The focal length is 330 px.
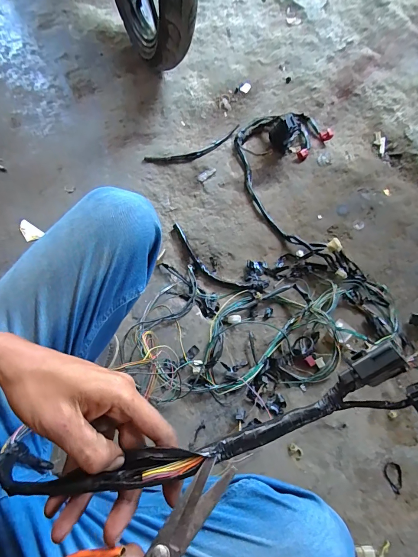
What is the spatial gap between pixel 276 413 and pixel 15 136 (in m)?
0.952

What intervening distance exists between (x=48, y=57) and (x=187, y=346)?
0.936 m

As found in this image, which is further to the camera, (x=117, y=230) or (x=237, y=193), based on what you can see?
(x=237, y=193)

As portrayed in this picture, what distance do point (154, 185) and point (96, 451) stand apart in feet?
2.490

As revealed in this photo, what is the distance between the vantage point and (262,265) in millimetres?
812

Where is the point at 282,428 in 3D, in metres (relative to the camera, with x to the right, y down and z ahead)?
(0.050, 0.104, 0.217)

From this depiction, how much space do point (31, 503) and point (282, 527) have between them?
0.881 feet

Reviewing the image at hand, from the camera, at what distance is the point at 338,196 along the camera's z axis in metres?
0.911

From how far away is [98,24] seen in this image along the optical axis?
1086mm

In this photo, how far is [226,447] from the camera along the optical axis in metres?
0.216

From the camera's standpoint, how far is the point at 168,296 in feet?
2.450

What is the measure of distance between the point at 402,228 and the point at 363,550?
28.07 inches

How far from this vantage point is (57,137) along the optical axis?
0.912 meters

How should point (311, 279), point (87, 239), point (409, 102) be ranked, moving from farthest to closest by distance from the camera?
point (409, 102), point (311, 279), point (87, 239)

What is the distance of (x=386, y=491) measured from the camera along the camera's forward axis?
0.618 meters

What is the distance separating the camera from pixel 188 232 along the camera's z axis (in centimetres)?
82.9

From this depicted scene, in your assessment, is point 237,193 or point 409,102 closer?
point 237,193

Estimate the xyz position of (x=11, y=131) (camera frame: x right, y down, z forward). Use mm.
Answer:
(-533, -385, 911)

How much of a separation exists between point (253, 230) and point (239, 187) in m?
0.129

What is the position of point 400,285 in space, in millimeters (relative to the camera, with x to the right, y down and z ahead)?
(444, 26, 821)

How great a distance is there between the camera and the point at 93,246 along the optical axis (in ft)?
1.199

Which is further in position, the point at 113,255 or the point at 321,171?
the point at 321,171

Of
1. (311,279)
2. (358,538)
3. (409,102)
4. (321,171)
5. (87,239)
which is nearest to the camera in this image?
(87,239)
